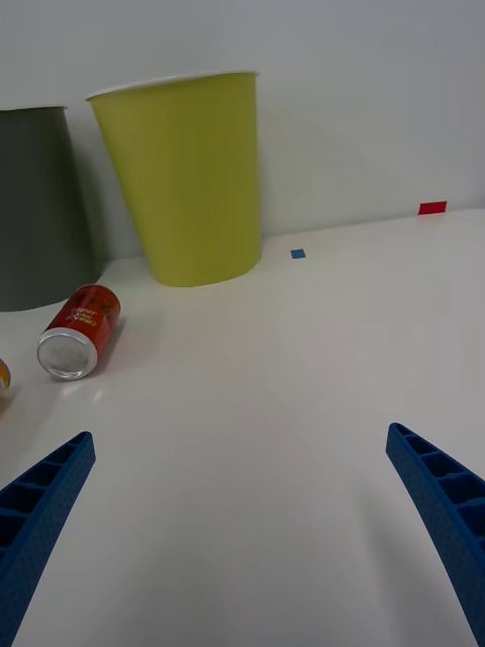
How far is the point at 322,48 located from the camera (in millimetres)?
530

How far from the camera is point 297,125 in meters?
0.579

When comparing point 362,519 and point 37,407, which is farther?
point 37,407

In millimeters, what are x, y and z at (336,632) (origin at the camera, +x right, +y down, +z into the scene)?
(40, 127, 162)

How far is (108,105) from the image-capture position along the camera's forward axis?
1.355ft

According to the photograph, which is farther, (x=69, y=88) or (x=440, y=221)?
(x=440, y=221)

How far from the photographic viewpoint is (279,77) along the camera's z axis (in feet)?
1.786

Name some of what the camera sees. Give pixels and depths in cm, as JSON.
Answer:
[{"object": "red can", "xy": [80, 331], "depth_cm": 33.8}]

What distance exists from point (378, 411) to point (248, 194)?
32.5 centimetres

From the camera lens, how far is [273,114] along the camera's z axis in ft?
1.865

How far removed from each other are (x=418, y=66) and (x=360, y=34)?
0.096 meters

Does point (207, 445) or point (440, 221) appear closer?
point (207, 445)

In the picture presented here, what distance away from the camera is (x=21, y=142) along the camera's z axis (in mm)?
442

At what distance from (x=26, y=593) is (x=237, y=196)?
44.5 centimetres

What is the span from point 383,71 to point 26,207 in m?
0.510

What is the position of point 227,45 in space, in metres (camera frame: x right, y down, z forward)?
(-0.018, -0.370, 0.522)

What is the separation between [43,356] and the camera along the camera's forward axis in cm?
33.8

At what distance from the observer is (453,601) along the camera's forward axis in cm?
16.7
